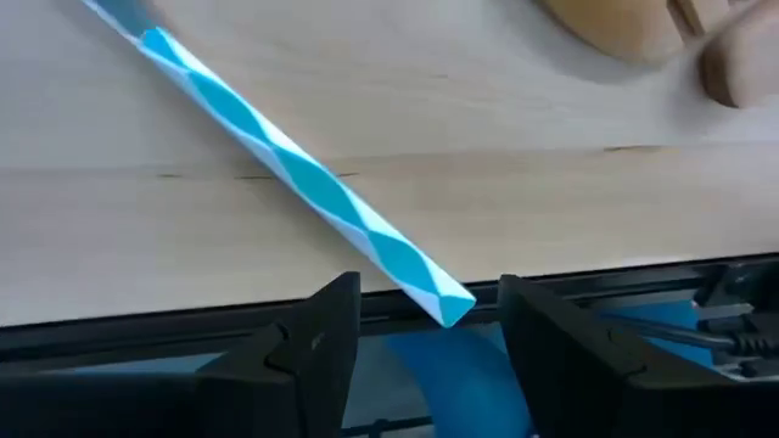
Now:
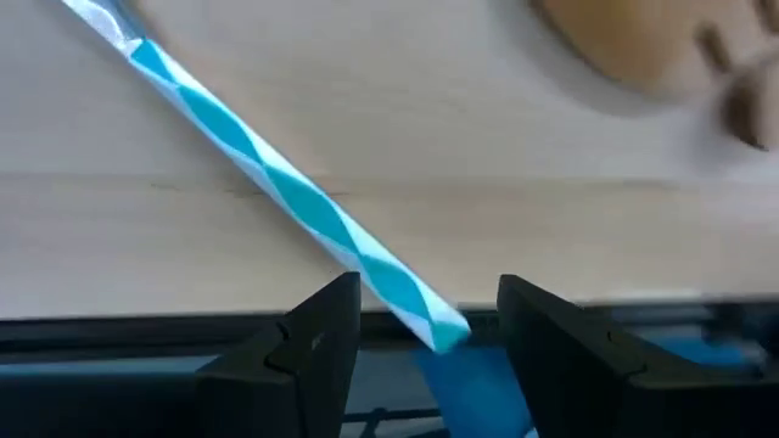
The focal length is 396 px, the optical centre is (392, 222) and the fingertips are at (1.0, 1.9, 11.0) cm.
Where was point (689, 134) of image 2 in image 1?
[668, 97]
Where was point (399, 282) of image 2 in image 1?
[409, 258]
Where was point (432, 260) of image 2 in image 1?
[436, 236]
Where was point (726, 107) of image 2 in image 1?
[698, 70]
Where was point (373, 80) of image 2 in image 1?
[373, 62]
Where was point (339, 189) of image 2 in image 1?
[348, 170]
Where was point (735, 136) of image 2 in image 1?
[710, 97]
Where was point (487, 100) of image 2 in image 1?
[483, 77]
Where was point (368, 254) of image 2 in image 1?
[378, 231]
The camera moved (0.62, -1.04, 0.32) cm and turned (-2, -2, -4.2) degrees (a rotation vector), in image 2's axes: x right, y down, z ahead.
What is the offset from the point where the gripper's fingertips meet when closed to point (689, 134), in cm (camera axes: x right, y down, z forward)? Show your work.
Same point in image 1: (668, 97)
Lens distortion: small
Corrected for the turn = (668, 97) rotated by (2, 2, 4.2) degrees = (702, 100)
Parallax in y = 100 − 134 = -34 px
Pixels from centre = 100 − 222 = -122 px
Depth = (focal length × move down − pixels from centre × move ahead) / parallax = (396 × (-1.04) − (-122) × 0.32) / (-34) = (-411.84 − (-39.04)) / (-34) = -372.8 / (-34) = 11.0 cm
Right of the camera ≈ 8.4 cm
Down from the camera ≈ -2.5 cm
From the fingertips = (right, down, depth) − fingertips = (8.4, -2.5, 11.0) − (1.0, 1.9, 11.0) = (7.4, -4.4, 0.0) cm
Between the fingers? no
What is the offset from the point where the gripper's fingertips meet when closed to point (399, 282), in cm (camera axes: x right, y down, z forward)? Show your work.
Same point in image 1: (409, 258)
Lens distortion: small
Corrected for the turn = (409, 258) rotated by (2, 2, 4.2) degrees = (421, 246)
Parallax in y = 246 − 282 = -36 px
Pixels from centre = 246 − 222 = 24 px
Depth = (focal length × move down − pixels from centre × move ahead) / parallax = (396 × (-1.04) − 24 × 0.32) / (-36) = (-411.84 − 7.68) / (-36) = -419.52 / (-36) = 11.7 cm
Right of the camera = (x − centre x) × depth / focal length = (399 − 392) × 11.7 / 396 = 0.2 cm
Down from the camera = (y − centre y) × depth / focal length = (282 − 222) × 11.7 / 396 = 1.8 cm
From the fingertips = (right, down, depth) − fingertips = (0.2, 1.8, 11.7) − (1.0, 1.9, 11.0) = (-0.8, -0.1, 0.7) cm
Between the fingers? maybe
